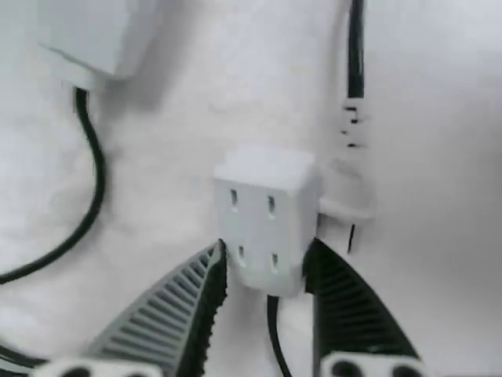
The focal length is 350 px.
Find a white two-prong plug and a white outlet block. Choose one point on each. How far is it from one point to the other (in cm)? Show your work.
White two-prong plug: pixel (343, 196), depth ≈ 12.0 cm
White outlet block: pixel (266, 208), depth ≈ 11.1 cm
Gap across the image ≈ 2.7 cm
Depth gap = 12.0 - 11.1 = 0.9 cm
Distance = sqrt(gap across the image^2 + depth gap^2) = sqrt(2.7^2 + 0.9^2) = 2.8 cm
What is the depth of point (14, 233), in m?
0.15
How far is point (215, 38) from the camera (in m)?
0.12
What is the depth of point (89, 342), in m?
0.16
